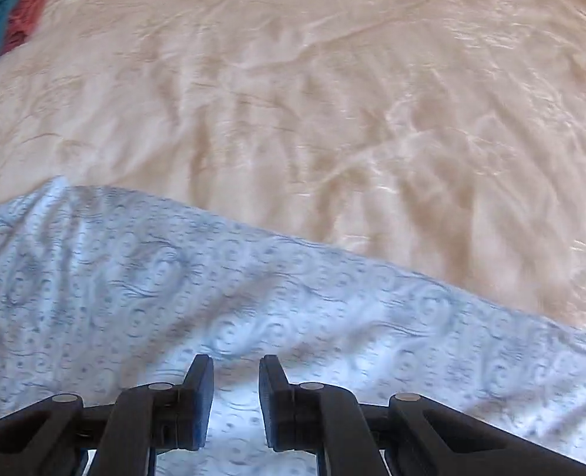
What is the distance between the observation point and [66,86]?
0.369 metres

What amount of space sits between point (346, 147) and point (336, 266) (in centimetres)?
11.5

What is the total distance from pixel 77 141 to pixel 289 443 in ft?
1.057

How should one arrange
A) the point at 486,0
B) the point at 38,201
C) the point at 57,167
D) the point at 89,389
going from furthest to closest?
the point at 486,0 > the point at 57,167 > the point at 38,201 > the point at 89,389

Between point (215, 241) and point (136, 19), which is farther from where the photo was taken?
point (136, 19)

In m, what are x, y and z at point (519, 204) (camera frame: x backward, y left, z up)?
(-0.289, -0.166, 0.026)

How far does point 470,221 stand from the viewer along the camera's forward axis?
27.7cm

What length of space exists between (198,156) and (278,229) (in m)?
0.091

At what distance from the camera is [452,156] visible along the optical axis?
315 mm

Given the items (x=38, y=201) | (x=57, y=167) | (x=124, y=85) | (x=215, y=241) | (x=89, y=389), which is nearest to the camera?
(x=89, y=389)

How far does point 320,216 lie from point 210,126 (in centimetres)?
12.3

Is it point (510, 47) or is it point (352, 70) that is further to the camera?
point (510, 47)

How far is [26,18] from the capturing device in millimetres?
471

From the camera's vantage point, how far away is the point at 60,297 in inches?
9.52

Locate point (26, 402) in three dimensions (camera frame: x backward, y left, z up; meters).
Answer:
(-0.203, 0.151, -0.094)

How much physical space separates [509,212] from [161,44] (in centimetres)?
35.5

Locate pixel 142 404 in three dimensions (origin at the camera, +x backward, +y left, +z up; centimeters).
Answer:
(-8.2, 3.1, -3.5)

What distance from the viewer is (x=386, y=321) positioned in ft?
0.743

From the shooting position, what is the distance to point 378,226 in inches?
10.90

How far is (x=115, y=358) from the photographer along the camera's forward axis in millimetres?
223

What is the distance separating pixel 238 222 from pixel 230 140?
0.305 ft

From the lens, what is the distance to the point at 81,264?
0.250 m

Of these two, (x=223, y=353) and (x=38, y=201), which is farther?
(x=38, y=201)
